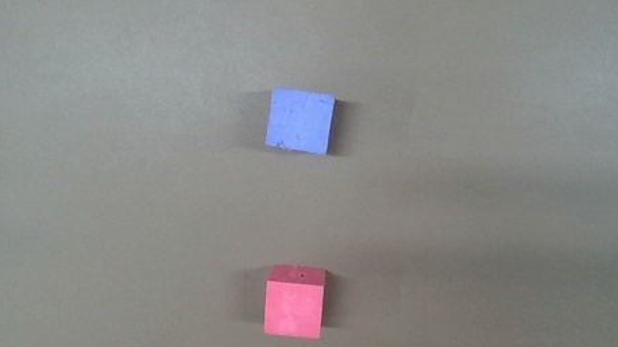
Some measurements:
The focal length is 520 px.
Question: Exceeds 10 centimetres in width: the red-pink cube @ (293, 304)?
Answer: Nope.

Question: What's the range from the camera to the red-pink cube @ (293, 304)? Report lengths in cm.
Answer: 55.0

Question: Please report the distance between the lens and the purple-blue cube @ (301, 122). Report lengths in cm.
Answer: 51.9

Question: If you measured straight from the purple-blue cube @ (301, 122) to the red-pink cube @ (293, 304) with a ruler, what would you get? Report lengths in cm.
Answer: 18.9

